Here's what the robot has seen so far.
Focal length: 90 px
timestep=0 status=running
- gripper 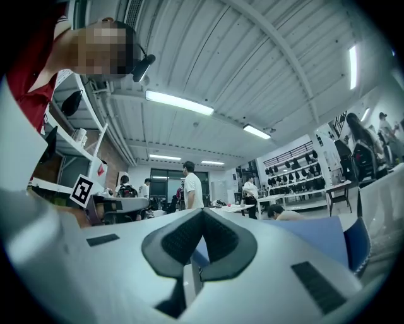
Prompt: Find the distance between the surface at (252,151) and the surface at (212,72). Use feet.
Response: About 13 feet, straight-line.

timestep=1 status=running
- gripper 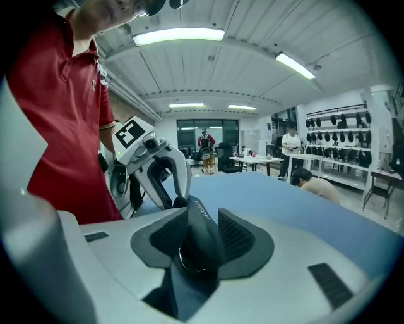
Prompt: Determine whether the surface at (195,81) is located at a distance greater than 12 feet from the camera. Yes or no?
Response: no

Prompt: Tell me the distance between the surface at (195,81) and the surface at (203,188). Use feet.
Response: Estimated: 10 feet.

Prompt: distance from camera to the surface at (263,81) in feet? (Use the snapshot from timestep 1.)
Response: That's 7 feet.

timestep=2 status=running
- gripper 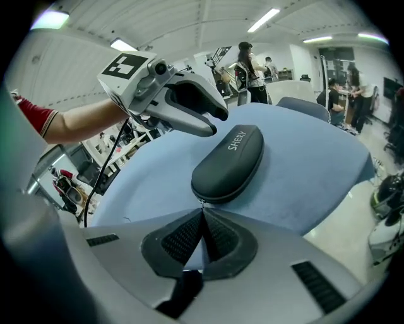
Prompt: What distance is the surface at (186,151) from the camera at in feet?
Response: Close to 1 foot.

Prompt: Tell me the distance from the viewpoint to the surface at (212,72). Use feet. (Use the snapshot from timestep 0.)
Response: It's about 4 feet away.

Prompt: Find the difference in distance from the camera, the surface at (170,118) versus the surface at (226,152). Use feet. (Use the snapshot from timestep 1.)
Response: Roughly 6 feet.

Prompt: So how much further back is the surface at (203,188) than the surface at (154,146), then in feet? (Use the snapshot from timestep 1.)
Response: Looks like 1 foot.

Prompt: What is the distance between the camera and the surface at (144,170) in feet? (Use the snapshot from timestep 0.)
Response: Roughly 15 feet from the viewpoint.

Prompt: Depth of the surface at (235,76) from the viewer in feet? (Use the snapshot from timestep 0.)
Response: About 4 feet from the camera.

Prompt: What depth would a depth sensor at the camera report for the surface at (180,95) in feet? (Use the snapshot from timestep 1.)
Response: Roughly 9 feet from the viewpoint.

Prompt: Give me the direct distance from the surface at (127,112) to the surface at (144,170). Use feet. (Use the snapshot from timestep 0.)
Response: roughly 11 feet

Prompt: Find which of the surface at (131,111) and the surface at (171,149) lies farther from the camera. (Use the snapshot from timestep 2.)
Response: My answer is the surface at (171,149).

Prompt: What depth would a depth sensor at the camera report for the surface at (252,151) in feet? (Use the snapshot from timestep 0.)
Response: 14 feet or so.

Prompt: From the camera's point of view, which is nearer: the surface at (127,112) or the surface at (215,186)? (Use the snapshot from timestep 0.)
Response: The surface at (127,112), I think.

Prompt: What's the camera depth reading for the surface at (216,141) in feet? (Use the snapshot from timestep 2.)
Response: That's 1 foot.

